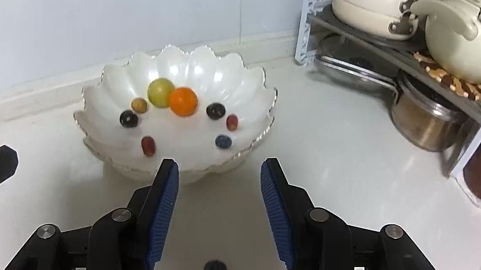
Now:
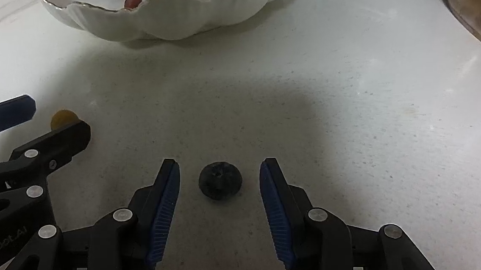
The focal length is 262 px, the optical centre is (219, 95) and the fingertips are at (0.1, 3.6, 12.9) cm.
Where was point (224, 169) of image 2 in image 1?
[217, 264]
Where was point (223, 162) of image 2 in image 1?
[217, 260]
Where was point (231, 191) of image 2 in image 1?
out of view
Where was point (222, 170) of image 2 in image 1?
[216, 264]
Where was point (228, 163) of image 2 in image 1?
[220, 261]
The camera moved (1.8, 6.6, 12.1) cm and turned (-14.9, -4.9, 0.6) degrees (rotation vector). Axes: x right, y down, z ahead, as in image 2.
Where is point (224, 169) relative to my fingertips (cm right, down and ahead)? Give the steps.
Match in image 1: (217, 264)
Lens distortion: too large to triangulate
Estimated depth ≈ 13.4 cm
Right of the camera = (x − centre x) × depth ÷ focal length = (224 − 219) × 13.4 ÷ 262 = 0.3 cm
Down from the camera = (y − centre y) × depth ÷ focal length = (169 − 95) × 13.4 ÷ 262 = 3.8 cm
Offset = (right, down, depth) − fingertips = (0.3, 3.8, 13.4) − (0.1, 3.6, 12.9) = (0.2, 0.2, 0.5) cm
Between the fingers? yes
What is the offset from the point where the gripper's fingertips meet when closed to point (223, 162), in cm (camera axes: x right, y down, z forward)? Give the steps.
Match in image 1: (217, 260)
Lens distortion: too large to triangulate
Estimated depth ≈ 13.9 cm
Right of the camera = (x − centre x) × depth ÷ focal length = (223 − 219) × 13.9 ÷ 262 = 0.2 cm
Down from the camera = (y − centre y) × depth ÷ focal length = (162 − 95) × 13.9 ÷ 262 = 3.6 cm
Offset = (right, down, depth) − fingertips = (0.2, 3.6, 13.9) − (0.1, 3.6, 12.9) = (0.1, 0.0, 1.0) cm
Between the fingers? maybe
